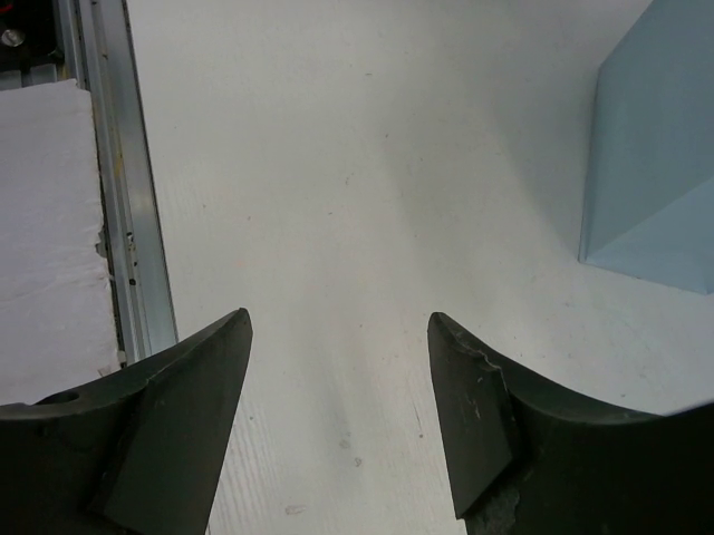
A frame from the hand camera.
how far the metal rail seen at (117, 223) from the white foam sheet seen at (45, 234)
Use a full sentence.
=> The vector from the metal rail seen at (117, 223) to the white foam sheet seen at (45, 234) has a length of 5.3 centimetres.
Determine whether the spot at (205, 239) is positioned at a distance of less than 50 centimetres from the camera. Return a boolean.
=> true
If I'm looking through this camera, how far away is the white foam sheet seen at (45, 234)? Use a full sentence.
=> The white foam sheet seen at (45, 234) appears at a camera distance of 33.7 centimetres.
What depth does the camera see the metal rail seen at (117, 223) at? Use a full sentence.
=> The estimated depth of the metal rail seen at (117, 223) from the camera is 34.9 centimetres.
What is the Euclidean distance between the spot at (205, 239) and the spot at (272, 297)? Use a full sentence.
=> The distance of the spot at (205, 239) from the spot at (272, 297) is about 7.2 centimetres.
What's the depth to the spot at (441, 363)? Use a full sentence.
=> The z-distance from the camera to the spot at (441, 363) is 13.2 centimetres.
Please estimate how far the spot at (249, 431) lies from the spot at (220, 497). Use a full sentence.
=> Taking depth into account, the spot at (249, 431) and the spot at (220, 497) are 4.5 centimetres apart.
